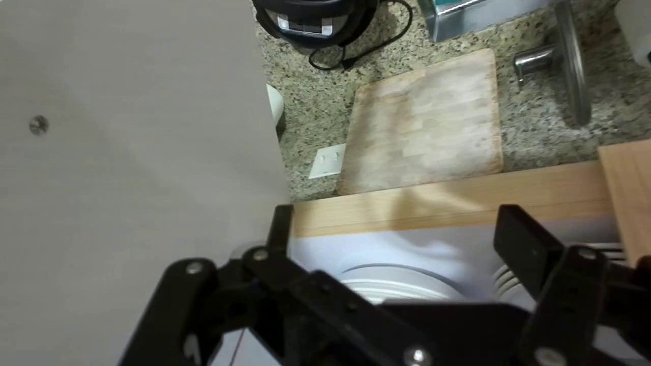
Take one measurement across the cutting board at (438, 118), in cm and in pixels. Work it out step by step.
True size ≈ 37.1 cm
Edges: (348, 132), (498, 110)
Size in pixels = √((498 − 348)² + (132 − 110)²) = 152 px
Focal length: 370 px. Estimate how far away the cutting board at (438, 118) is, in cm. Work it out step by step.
Depth = focal length × true size / size in pixels = 370 × 37.1 / 152 = 90.3 cm
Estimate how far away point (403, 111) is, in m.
0.951
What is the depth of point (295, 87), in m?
1.163
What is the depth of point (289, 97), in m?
1.202
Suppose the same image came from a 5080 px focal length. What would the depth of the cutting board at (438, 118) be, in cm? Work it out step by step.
Depth = focal length × true size / size in pixels = 5080 × 37.1 / 152 = 1239.9 cm
